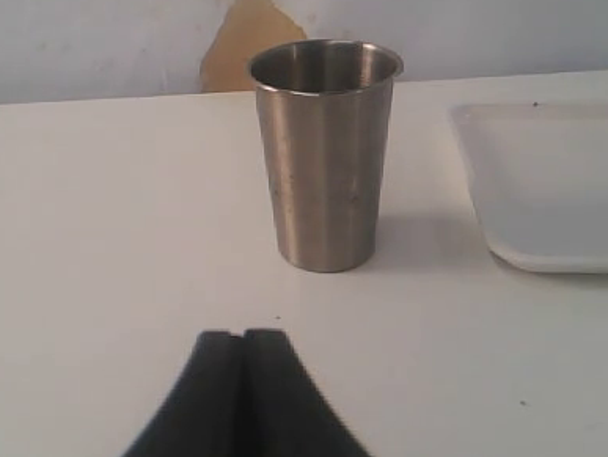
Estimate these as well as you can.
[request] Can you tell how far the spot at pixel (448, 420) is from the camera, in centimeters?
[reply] Looks like 37.9cm.
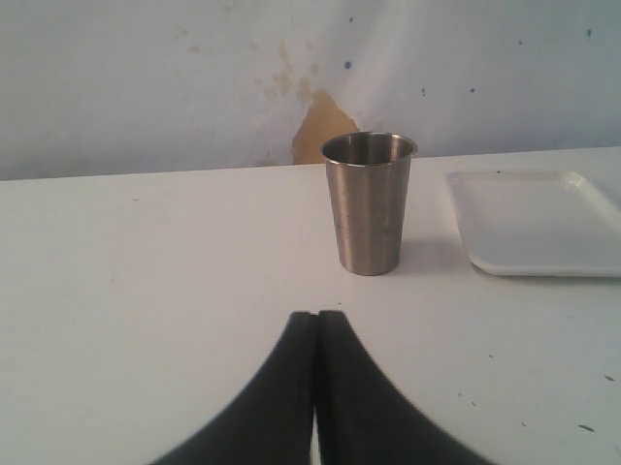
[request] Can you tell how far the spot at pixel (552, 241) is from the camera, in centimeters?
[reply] Looks like 50.3cm.
